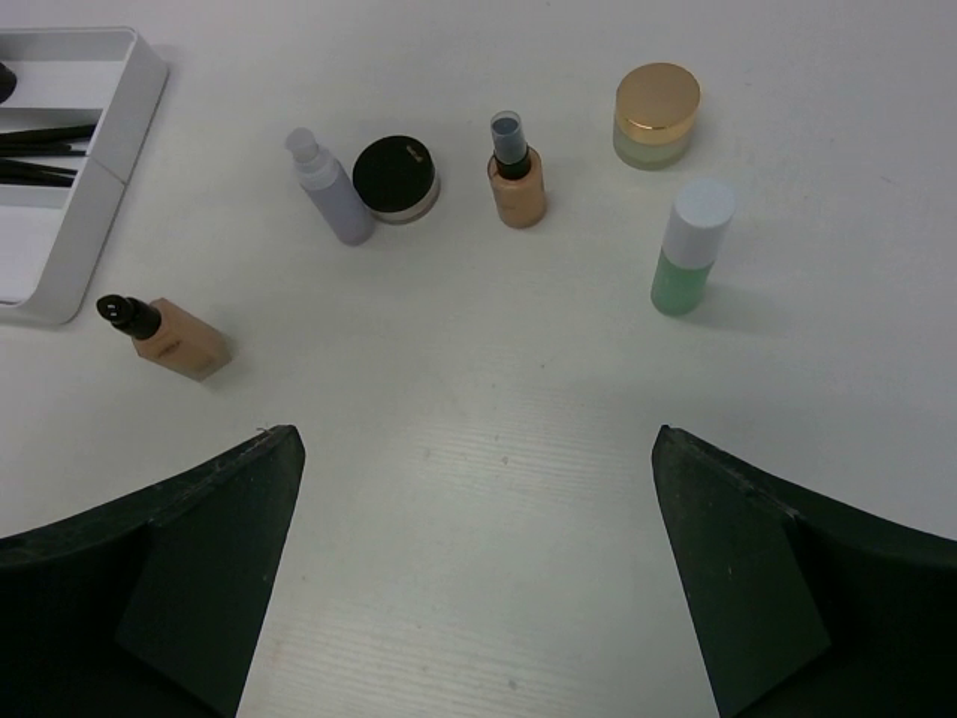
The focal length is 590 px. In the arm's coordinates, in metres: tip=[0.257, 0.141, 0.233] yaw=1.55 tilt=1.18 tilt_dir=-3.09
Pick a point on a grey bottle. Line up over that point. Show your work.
Grey bottle: pixel (320, 172)
Where the gripper would land: (543, 505)
Offset right in the picture ~ -0.128 m
Offset up in the picture ~ 0.202 m
Picture right, in the arm's axes = (cos(yaw), sin(yaw)) = (cos(1.55), sin(1.55)) = (0.021, 1.000)
Picture up, in the arm's axes = (-sin(yaw), cos(yaw)) = (-1.000, 0.021)
Move = offset right * picture right + offset up * picture up = -0.128 * (0.021, 1.000) + 0.202 * (-1.000, 0.021) = (-0.205, -0.124) m
New position = tip + move = (0.257, 0.141) + (-0.205, -0.124) = (0.052, 0.017) m
Distance to move = sqrt((-0.205)**2 + (-0.124)**2) = 0.240 m
Lined up already (within 0.02 m)? 0.240 >= 0.02, so no
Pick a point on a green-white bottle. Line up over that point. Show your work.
Green-white bottle: pixel (703, 210)
Where the gripper would land: (543, 505)
Offset right in the picture ~ 0.092 m
Offset up in the picture ~ 0.132 m
Picture right, in the arm's axes = (cos(yaw), sin(yaw)) = (cos(1.55), sin(1.55)) = (0.021, 1.000)
Picture up, in the arm's axes = (-sin(yaw), cos(yaw)) = (-1.000, 0.021)
Move = offset right * picture right + offset up * picture up = 0.092 * (0.021, 1.000) + 0.132 * (-1.000, 0.021) = (-0.130, 0.095) m
New position = tip + move = (0.257, 0.141) + (-0.130, 0.095) = (0.127, 0.236) m
Distance to move = sqrt((-0.130)**2 + 0.095**2) = 0.161 m
Lined up already (within 0.02 m)? 0.161 >= 0.02, so no
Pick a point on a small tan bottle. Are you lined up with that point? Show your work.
Small tan bottle: pixel (171, 337)
Where the gripper would land: (543, 505)
Offset right in the picture ~ -0.234 m
Offset up in the picture ~ 0.105 m
Picture right, in the arm's axes = (cos(yaw), sin(yaw)) = (cos(1.55), sin(1.55)) = (0.021, 1.000)
Picture up, in the arm's axes = (-sin(yaw), cos(yaw)) = (-1.000, 0.021)
Move = offset right * picture right + offset up * picture up = -0.234 * (0.021, 1.000) + 0.105 * (-1.000, 0.021) = (-0.110, -0.232) m
New position = tip + move = (0.257, 0.141) + (-0.110, -0.232) = (0.147, -0.091) m
Distance to move = sqrt((-0.110)**2 + (-0.232)**2) = 0.257 m
Lined up (within 0.02 m)? 0.257 >= 0.02, so no
